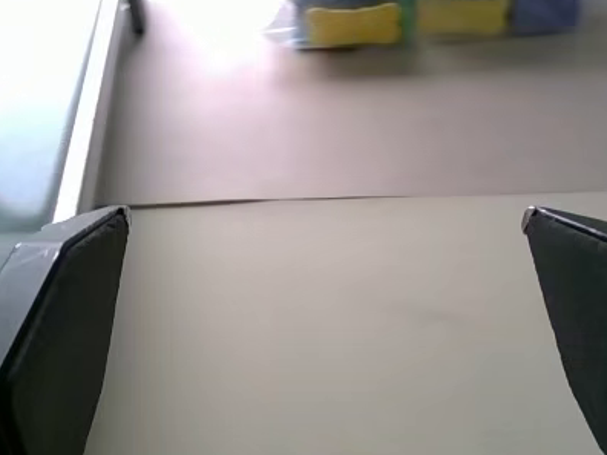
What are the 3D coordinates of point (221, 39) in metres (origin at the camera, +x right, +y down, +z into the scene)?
(-0.066, -0.153, 0.480)

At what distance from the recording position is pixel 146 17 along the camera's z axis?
52.0 centimetres

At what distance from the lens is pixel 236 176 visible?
0.333 metres

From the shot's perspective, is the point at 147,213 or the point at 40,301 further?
the point at 147,213

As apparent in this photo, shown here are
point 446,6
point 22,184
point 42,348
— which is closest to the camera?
point 42,348

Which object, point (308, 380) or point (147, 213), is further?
point (147, 213)

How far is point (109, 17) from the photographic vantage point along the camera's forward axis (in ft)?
1.160

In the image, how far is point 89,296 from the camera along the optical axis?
84mm

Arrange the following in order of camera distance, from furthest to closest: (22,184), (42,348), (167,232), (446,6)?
(446,6)
(167,232)
(22,184)
(42,348)

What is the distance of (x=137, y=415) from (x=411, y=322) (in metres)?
0.113

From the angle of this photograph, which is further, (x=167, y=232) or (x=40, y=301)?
(x=167, y=232)

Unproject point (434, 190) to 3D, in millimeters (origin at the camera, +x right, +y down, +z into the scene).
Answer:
(68, -19, 320)

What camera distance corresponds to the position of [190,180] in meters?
0.331

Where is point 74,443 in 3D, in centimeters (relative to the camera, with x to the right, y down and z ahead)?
(-2.9, 2.7, 7.6)

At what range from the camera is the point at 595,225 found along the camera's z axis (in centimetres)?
8.9

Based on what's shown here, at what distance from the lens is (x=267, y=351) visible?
24.2cm

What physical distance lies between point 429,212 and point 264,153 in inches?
4.07

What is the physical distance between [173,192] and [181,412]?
135 mm

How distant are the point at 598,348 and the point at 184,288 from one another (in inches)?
8.18

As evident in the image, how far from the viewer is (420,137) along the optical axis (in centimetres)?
36.0

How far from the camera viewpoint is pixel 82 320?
3.13 inches

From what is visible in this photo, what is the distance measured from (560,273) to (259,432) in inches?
5.76

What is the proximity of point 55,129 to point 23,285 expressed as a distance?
0.681 ft
